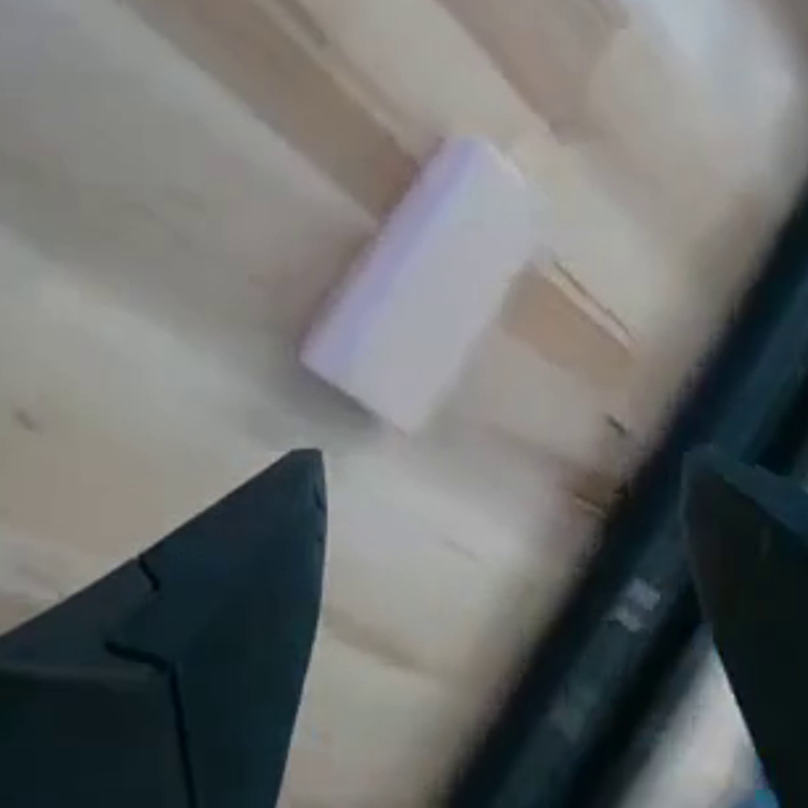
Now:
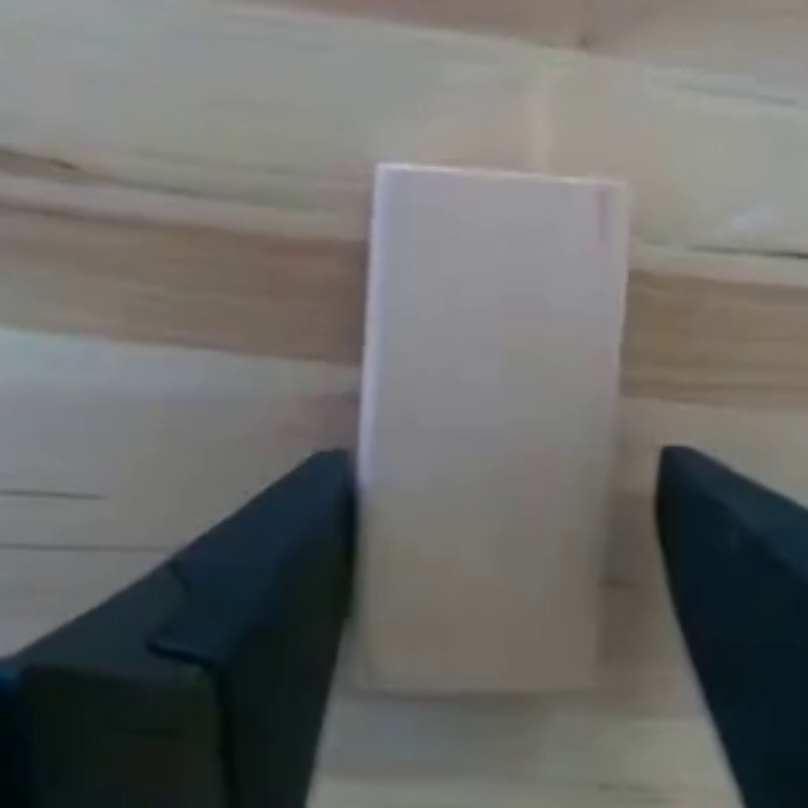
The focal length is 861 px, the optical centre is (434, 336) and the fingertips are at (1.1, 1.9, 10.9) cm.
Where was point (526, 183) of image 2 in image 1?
[519, 184]
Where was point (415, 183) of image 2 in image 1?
[494, 161]
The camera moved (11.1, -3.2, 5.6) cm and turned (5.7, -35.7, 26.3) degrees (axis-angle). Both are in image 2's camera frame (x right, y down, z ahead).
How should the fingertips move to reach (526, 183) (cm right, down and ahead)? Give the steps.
Match in image 1: (519, 184)
Lens distortion: small
Corrected for the turn = (519, 184) rotated by (-5.7, 35.7, -26.3) degrees = (1067, 68)
Parallax in x = 1067 - 526 = 541 px
Pixels from centre = 1067 - 434 = 633 px
Depth = (focal length * move right - pixels from centre * move ahead) / parallax = (861 * 11.1 - 633 * 5.6) / 541 = (9557.1 - 3544.8) / 541 = 6012.3 / 541 = 11.1 cm
Right of the camera = (x - centre x) * depth / focal length = (526 - 434) * 11.1 / 861 = 1.2 cm
Down from the camera = (y - centre y) * depth / focal length = (183 - 336) * 11.1 / 861 = -2.0 cm
Offset = (right, down, depth) - fingertips = (1.2, -2.0, 11.1) - (1.1, 1.9, 10.9) = (0.1, -3.9, 0.2) cm
Is that point where the fingertips would close? no
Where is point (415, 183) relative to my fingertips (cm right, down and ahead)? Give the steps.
Match in image 1: (494, 161)
Lens distortion: small
Corrected for the turn = (494, 161) rotated by (-5.7, 35.7, -26.3) degrees = (1018, 64)
Parallax in x = 1018 - 415 = 603 px
Pixels from centre = 1018 - 434 = 584 px
Depth = (focal length * move right - pixels from centre * move ahead) / parallax = (861 * 11.1 - 584 * 5.6) / 603 = (9557.1 - 3270.4) / 603 = 6286.7 / 603 = 10.4 cm
Right of the camera = (x - centre x) * depth / focal length = (415 - 434) * 10.4 / 861 = -0.2 cm
Down from the camera = (y - centre y) * depth / focal length = (183 - 336) * 10.4 / 861 = -1.8 cm
Offset = (right, down, depth) - fingertips = (-0.2, -1.8, 10.4) - (1.1, 1.9, 10.9) = (-1.3, -3.7, -0.5) cm
Is that point where the fingertips would close? no
